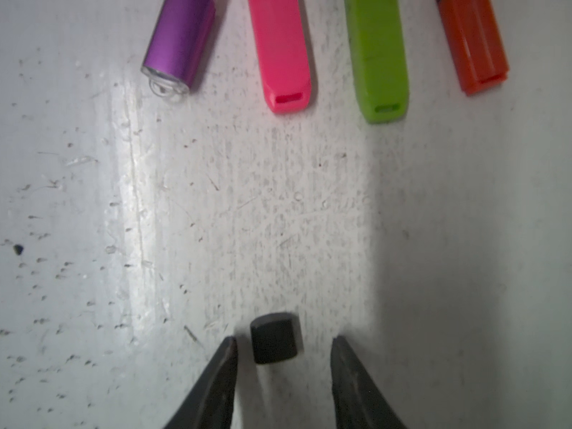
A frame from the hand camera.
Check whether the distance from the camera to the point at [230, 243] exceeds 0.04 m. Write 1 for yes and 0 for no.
1
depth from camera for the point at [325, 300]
0.101 m
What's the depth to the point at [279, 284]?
0.099 m
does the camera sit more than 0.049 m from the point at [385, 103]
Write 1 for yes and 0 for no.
1
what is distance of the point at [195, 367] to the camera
0.097 m
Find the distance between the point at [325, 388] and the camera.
0.102 m
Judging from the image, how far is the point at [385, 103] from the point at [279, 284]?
0.078 m
